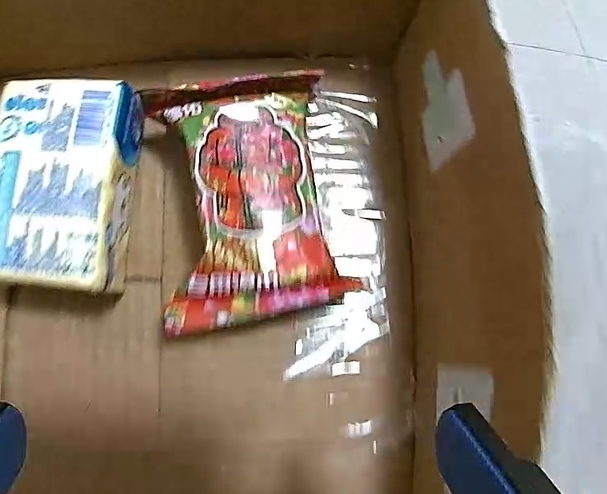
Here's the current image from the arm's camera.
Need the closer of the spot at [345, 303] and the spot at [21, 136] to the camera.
The spot at [21, 136] is closer to the camera.
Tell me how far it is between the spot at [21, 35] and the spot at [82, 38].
It's about 3 centimeters.
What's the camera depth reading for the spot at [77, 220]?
Around 18 centimeters.
